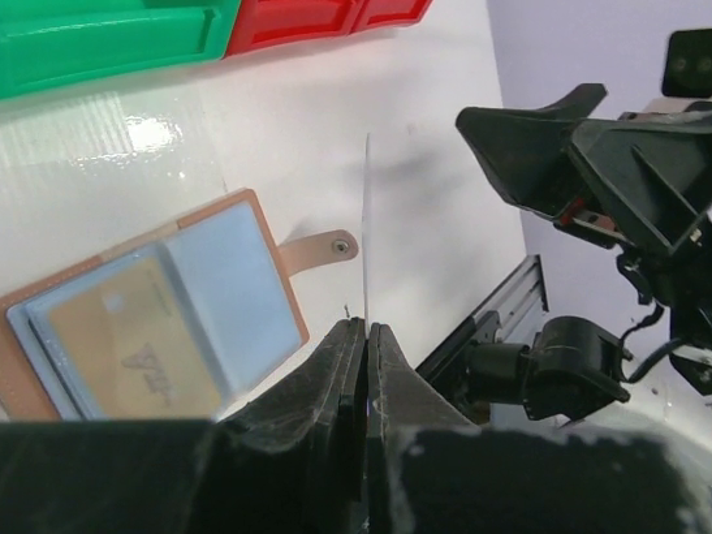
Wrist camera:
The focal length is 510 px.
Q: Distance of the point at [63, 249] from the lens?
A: About 22.3 centimeters.
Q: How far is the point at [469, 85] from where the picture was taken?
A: About 59.9 centimeters.
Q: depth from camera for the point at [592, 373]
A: About 42.4 centimeters.
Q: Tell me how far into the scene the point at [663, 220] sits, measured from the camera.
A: About 24.2 centimeters.
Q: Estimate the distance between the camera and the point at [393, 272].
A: About 43.5 centimeters.
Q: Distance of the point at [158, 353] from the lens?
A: About 24.6 centimeters.
